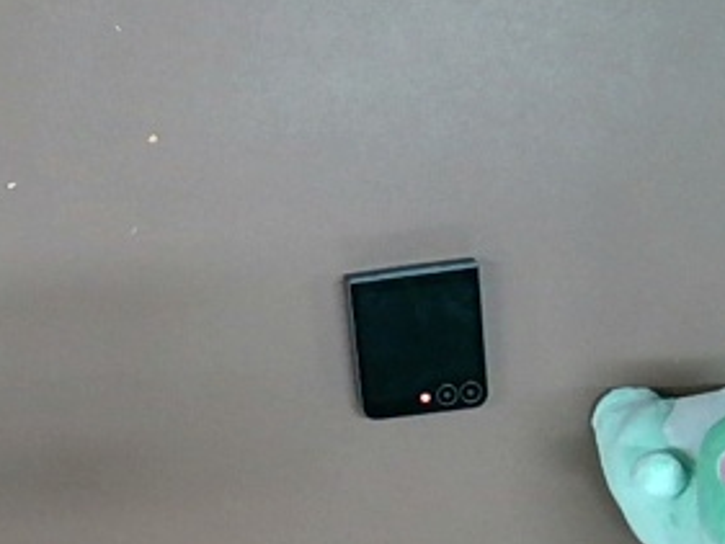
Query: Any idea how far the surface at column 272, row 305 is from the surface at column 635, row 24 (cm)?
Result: About 23.9 centimetres
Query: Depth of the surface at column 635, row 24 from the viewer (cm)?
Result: About 56.8 centimetres
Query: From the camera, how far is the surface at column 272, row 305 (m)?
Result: About 0.565 metres
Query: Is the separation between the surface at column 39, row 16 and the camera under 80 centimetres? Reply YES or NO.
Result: YES
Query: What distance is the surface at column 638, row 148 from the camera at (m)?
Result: About 0.576 metres
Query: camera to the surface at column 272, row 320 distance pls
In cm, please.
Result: About 56.6 centimetres
